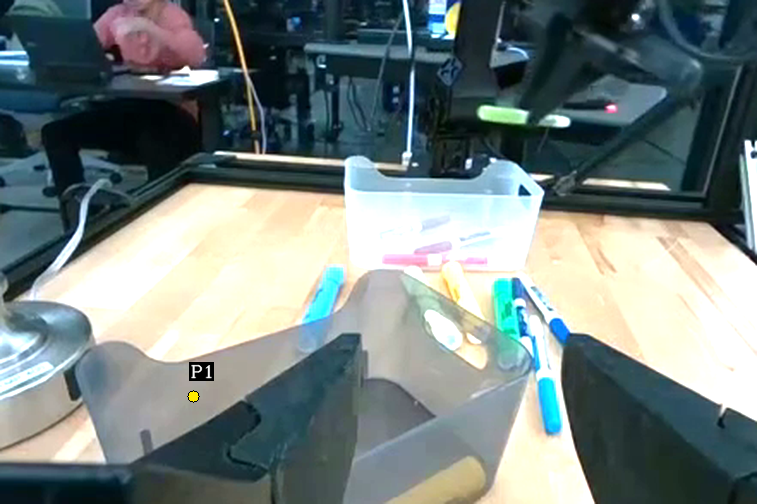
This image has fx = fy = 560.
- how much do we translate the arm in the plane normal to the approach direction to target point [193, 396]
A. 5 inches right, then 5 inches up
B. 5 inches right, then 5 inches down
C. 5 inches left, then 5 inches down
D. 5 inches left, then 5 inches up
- C. 5 inches left, then 5 inches down
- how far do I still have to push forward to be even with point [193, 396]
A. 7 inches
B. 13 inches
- A. 7 inches
